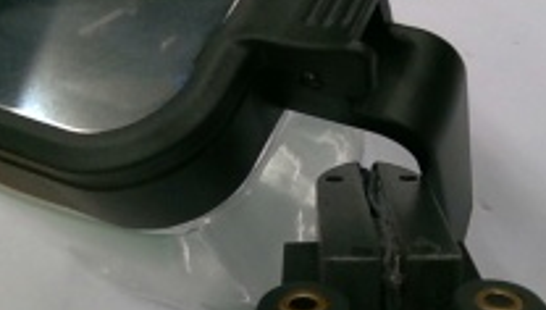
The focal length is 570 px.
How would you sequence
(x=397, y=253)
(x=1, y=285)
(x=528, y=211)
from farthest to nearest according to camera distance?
(x=1, y=285)
(x=528, y=211)
(x=397, y=253)

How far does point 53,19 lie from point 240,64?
3.1cm

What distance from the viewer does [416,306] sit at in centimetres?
7.2

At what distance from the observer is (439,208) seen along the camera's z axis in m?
0.08

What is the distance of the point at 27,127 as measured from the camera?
81 millimetres

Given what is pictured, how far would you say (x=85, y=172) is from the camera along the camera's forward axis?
0.08 m

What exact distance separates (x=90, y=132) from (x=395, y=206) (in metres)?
0.04

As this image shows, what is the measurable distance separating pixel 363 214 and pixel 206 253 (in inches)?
2.60

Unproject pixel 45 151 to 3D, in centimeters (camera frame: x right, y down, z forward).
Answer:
(-3.0, 0.0, 7.9)

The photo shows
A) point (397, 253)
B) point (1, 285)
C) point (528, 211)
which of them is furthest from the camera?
point (1, 285)

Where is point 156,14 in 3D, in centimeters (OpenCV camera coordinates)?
(-1.7, -2.1, 8.6)

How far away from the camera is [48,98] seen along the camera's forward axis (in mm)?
82

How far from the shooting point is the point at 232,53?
8.0 cm

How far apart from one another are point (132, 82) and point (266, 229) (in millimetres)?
70

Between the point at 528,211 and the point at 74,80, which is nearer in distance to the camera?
the point at 74,80

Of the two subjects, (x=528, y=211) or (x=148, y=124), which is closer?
(x=148, y=124)

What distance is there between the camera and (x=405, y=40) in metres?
0.09

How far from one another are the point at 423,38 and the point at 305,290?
0.04m

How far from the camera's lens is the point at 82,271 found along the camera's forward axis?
0.16m

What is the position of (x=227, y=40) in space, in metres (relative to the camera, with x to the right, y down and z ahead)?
(-0.006, -0.016, 0.080)

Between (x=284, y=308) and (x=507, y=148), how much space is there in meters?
0.11

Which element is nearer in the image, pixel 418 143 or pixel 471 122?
pixel 418 143

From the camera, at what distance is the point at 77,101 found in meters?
0.08
